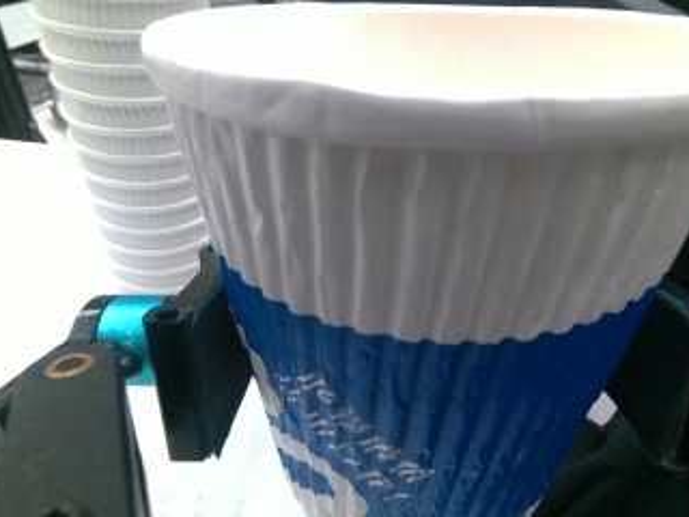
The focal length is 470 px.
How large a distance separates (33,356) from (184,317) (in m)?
0.331

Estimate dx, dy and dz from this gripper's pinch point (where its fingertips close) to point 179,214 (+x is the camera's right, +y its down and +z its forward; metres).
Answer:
(-0.109, -0.032, 0.155)

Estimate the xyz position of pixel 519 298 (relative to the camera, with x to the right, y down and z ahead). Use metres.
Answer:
(0.022, 0.005, 0.056)

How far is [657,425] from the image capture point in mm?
80

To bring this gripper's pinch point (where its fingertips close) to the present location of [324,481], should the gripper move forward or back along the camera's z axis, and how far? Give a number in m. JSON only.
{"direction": "back", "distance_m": 0.028}

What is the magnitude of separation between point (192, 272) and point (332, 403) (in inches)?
9.45

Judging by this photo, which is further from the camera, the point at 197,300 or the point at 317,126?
the point at 197,300

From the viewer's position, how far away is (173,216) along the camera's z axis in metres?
0.267

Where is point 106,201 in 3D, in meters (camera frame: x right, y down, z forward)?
(-0.128, -0.031, 0.260)

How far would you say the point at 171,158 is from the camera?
0.246 m

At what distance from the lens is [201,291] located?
8.1 centimetres

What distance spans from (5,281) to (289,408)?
0.411 meters

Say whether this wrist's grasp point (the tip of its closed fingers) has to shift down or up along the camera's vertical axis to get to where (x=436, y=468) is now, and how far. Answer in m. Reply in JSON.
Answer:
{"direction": "down", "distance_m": 0.027}

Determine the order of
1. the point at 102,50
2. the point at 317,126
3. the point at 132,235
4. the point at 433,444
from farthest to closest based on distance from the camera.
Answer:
the point at 132,235 > the point at 102,50 > the point at 433,444 > the point at 317,126

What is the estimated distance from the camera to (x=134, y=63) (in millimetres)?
217

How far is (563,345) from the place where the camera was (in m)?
0.062

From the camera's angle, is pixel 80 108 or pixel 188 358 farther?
pixel 80 108

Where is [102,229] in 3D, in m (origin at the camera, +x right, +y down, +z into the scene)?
(-0.139, -0.017, 0.277)

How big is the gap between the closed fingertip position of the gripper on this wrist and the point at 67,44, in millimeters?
200

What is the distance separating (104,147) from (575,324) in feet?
0.792

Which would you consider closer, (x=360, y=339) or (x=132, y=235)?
(x=360, y=339)

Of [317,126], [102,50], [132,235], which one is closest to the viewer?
[317,126]

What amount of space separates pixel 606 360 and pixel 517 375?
0.054ft

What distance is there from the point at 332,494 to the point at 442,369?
0.039 m

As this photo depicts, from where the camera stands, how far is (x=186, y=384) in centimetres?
7.8

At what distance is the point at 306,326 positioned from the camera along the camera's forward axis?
0.218 ft

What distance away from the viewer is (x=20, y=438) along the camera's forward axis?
55mm
